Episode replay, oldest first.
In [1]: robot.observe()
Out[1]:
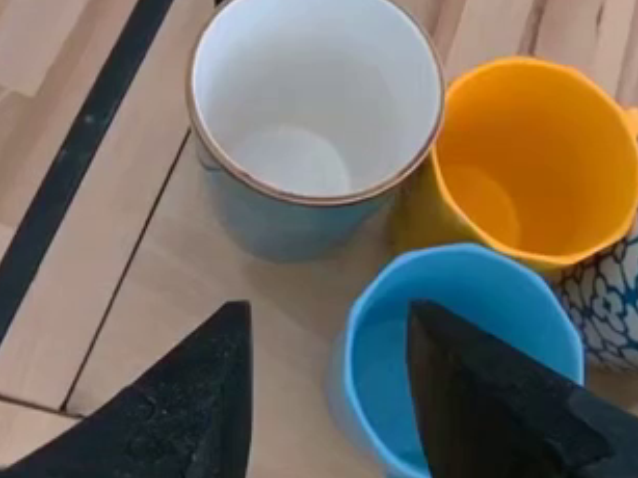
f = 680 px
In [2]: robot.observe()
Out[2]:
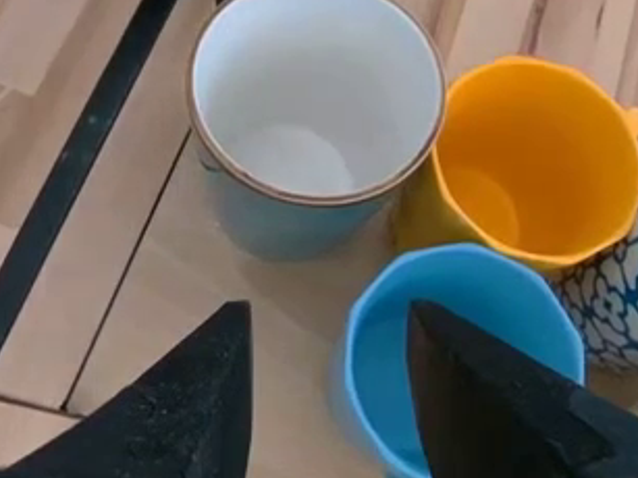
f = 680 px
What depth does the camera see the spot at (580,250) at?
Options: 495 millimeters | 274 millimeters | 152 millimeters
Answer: 274 millimeters
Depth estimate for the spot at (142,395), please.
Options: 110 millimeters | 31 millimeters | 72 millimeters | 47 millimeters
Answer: 72 millimeters
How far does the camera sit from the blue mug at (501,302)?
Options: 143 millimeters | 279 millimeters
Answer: 279 millimeters
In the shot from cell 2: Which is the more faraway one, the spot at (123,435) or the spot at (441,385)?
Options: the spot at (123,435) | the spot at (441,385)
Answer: the spot at (441,385)
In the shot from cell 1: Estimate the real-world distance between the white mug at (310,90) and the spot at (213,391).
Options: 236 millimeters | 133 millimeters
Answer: 236 millimeters
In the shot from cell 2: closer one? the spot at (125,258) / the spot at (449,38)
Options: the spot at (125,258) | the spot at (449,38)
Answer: the spot at (125,258)
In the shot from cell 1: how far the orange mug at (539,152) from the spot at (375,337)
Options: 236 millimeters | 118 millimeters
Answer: 118 millimeters
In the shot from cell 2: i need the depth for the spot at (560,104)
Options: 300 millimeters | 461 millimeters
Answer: 300 millimeters
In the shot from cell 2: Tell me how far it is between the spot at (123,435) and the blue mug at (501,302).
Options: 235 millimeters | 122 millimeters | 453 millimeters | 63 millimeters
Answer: 235 millimeters
